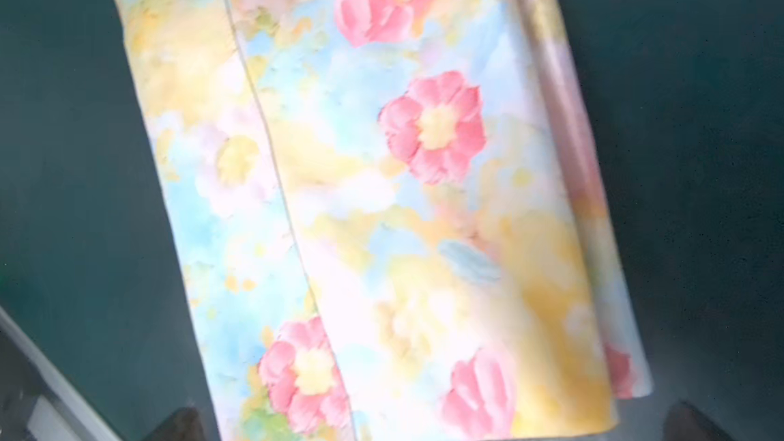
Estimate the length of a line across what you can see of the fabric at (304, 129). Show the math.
Real size ≈ 19.7 cm
Edge pixels: (157, 166), (571, 63)
Size in the image = sqrt((571 - 157)^2 + (166 - 63)^2) = 427 px
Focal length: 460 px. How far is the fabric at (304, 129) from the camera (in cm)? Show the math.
Distance = focal length * real size / size in the image = 460 * 19.7 / 427 = 21.2 cm
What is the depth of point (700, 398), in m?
0.174
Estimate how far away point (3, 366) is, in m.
0.286
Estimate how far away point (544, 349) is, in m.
0.159
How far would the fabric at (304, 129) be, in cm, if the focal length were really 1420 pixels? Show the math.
Distance = focal length * real size / size in the image = 1420 * 19.7 / 427 = 65.5 cm
